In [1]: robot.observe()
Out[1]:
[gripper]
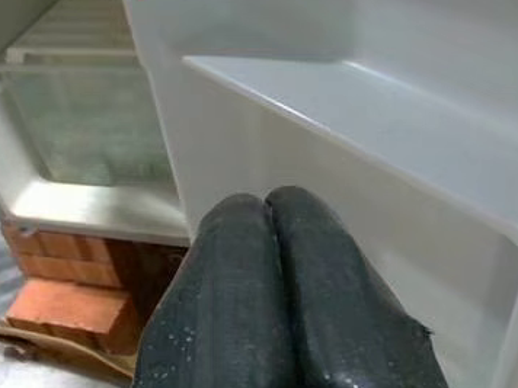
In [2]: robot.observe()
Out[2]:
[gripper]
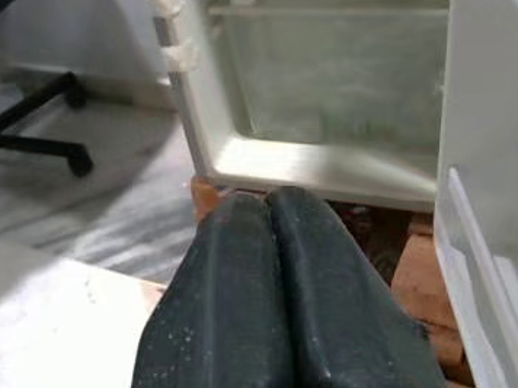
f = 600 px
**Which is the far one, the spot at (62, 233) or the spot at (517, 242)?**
The spot at (62, 233)

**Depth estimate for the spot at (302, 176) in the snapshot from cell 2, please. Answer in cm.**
85.6 cm

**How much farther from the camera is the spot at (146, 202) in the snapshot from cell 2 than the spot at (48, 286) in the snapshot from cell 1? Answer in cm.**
19.0 cm

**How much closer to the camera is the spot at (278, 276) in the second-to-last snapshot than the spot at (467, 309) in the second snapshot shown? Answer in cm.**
40.7 cm

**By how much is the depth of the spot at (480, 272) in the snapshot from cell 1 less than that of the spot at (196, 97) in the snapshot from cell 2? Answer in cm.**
38.8 cm

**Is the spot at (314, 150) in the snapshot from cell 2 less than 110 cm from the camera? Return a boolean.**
True

